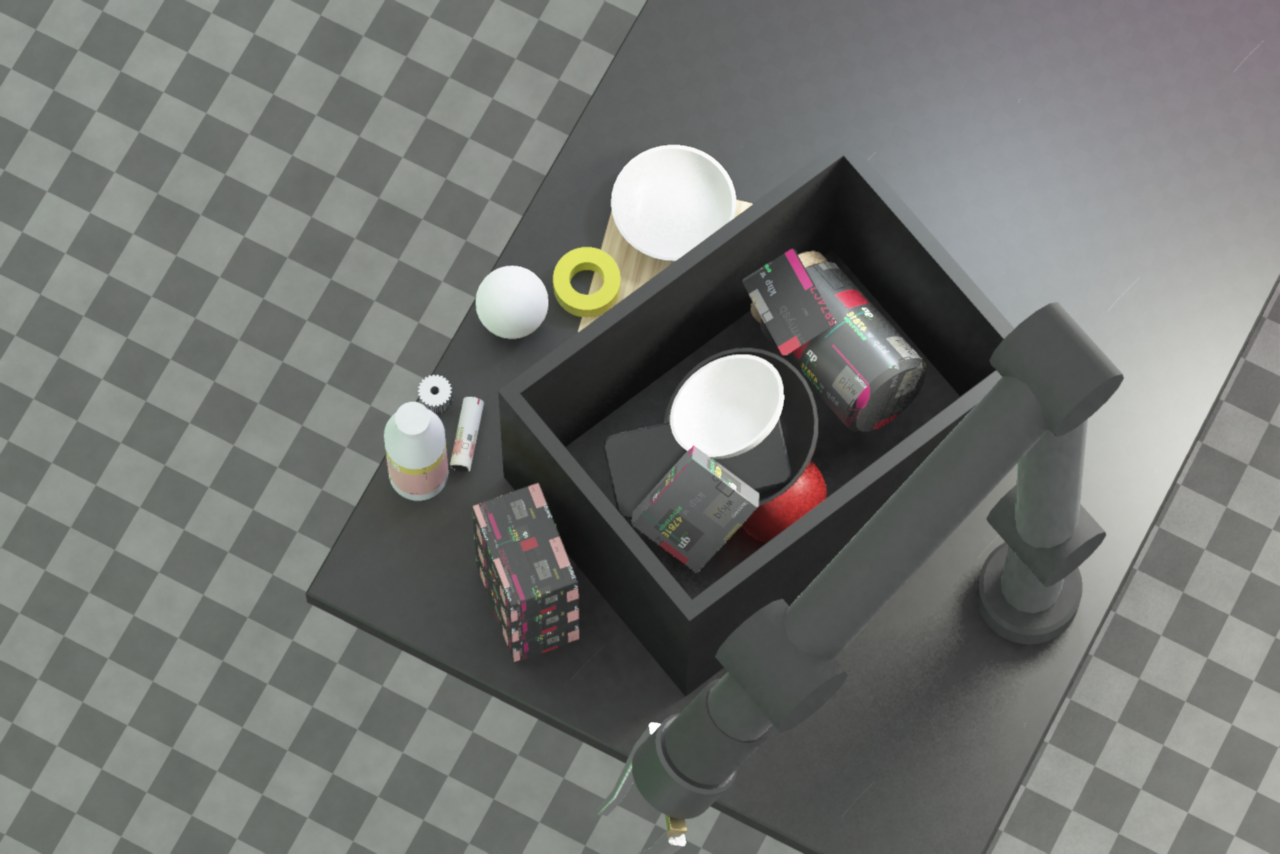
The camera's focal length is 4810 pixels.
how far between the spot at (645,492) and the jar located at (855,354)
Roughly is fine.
0.2 m

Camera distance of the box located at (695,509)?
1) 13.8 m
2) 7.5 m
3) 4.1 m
3) 4.1 m

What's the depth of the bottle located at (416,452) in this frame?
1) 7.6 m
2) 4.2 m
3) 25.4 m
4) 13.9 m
2) 4.2 m

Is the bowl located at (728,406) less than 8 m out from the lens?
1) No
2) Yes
2) Yes

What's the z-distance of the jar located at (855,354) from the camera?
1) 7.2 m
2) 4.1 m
2) 4.1 m

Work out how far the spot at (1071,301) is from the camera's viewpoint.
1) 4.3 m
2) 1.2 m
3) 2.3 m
1) 4.3 m

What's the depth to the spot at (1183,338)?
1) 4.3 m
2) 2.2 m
1) 4.3 m

